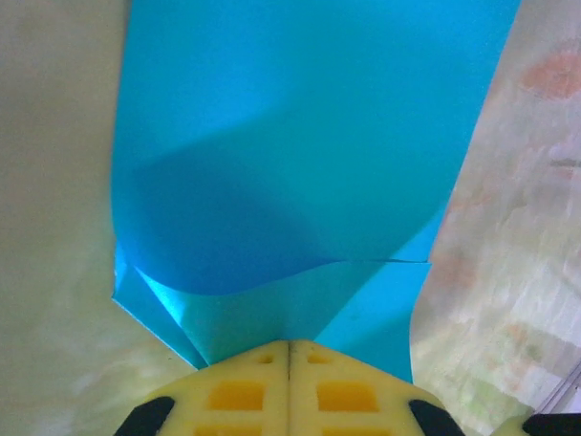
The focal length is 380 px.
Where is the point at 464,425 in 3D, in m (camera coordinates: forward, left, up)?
(0.222, -0.104, -0.124)

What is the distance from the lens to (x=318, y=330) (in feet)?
0.325

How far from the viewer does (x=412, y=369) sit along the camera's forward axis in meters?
0.148

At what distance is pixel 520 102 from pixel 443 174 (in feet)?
0.188

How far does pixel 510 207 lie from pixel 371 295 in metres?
0.102

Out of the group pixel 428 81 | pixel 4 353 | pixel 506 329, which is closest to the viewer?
pixel 4 353

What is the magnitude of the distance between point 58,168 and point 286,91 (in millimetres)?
42

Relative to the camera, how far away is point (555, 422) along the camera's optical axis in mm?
88

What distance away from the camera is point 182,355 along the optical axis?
0.238ft

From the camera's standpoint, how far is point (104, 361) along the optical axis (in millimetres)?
63

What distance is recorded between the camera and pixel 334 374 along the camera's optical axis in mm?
73

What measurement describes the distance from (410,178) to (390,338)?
54mm

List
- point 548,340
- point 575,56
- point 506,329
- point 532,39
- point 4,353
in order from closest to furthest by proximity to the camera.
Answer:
point 4,353
point 532,39
point 575,56
point 506,329
point 548,340

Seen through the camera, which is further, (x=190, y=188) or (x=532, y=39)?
(x=532, y=39)

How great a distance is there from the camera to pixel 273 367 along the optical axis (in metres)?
0.075

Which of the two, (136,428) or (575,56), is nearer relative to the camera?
(136,428)

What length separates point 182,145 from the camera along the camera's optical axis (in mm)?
62

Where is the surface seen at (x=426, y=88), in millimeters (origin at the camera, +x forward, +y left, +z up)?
(102, -37, 35)

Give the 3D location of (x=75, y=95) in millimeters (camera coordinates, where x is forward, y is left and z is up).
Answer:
(50, 29, 17)

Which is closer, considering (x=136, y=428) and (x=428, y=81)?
(x=136, y=428)

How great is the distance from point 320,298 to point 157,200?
5.1 centimetres

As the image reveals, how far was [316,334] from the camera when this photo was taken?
99 mm
